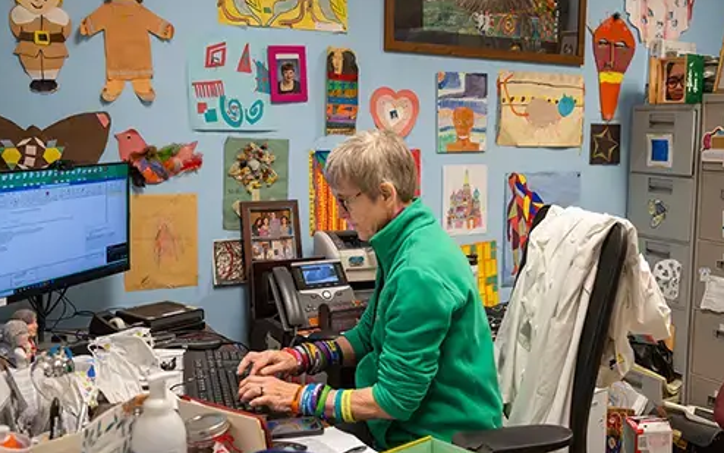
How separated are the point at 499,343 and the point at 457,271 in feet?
2.23

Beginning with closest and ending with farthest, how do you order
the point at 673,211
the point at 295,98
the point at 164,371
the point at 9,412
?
the point at 9,412
the point at 164,371
the point at 295,98
the point at 673,211

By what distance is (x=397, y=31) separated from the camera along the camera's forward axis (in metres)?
3.04

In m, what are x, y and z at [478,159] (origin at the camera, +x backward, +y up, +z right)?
(-3.28, 0.28, 0.49)

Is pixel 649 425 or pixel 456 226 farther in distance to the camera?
pixel 456 226

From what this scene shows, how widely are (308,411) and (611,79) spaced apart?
2.59 m

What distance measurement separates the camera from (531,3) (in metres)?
3.34

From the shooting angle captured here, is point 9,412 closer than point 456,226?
Yes

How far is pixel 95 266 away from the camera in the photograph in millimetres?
2311

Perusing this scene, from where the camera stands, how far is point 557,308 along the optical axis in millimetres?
1957

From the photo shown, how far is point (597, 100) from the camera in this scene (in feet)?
11.8

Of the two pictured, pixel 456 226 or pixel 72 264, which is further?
pixel 456 226

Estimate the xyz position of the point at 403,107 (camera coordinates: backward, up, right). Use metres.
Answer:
(-3.08, 0.46, 0.17)

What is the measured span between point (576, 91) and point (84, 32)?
81.3 inches

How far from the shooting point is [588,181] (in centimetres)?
362

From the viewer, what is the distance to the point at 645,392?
3210mm

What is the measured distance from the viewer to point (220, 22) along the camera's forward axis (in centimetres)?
271

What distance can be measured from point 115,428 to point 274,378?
1.68ft

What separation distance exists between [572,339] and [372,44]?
153cm

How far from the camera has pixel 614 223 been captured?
1800mm

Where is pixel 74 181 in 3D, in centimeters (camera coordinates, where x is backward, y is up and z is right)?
(-219, 12, -76)

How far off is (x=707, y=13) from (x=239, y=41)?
2494 mm

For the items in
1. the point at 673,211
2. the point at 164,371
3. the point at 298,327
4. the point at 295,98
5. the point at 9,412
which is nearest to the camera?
the point at 9,412
